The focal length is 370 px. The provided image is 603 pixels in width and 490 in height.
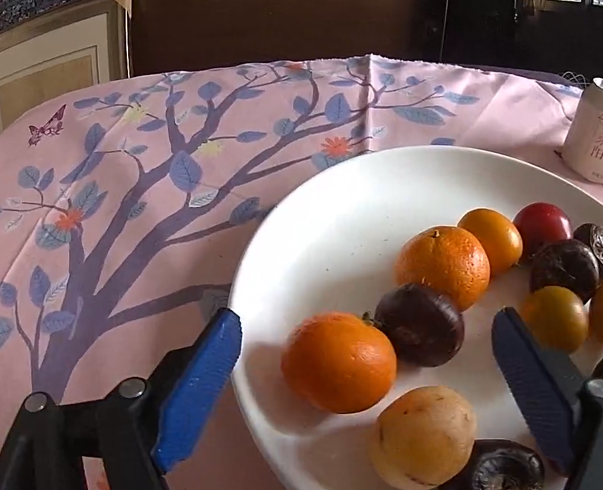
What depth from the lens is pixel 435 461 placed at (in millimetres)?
102

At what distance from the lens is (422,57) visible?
0.927m

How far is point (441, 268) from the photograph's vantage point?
0.157m

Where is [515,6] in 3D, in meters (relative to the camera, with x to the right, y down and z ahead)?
(0.558, -0.650, 0.730)

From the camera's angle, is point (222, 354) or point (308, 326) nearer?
point (222, 354)

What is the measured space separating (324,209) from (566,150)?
0.252m

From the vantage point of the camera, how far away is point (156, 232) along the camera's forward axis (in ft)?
0.777

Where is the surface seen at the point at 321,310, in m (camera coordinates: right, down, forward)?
(0.010, 0.033, 0.185)

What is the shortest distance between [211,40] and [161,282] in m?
0.894

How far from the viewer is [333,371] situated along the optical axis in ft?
0.406

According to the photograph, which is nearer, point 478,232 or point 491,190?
point 478,232

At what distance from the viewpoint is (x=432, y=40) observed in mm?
888

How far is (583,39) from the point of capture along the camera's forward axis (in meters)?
0.765

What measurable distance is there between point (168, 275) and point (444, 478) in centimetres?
17.7

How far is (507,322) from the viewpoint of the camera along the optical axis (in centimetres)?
9.6

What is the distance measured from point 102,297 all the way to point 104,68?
908 mm

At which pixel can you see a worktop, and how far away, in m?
(141, 194), 0.264 m

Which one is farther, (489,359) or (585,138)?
(585,138)
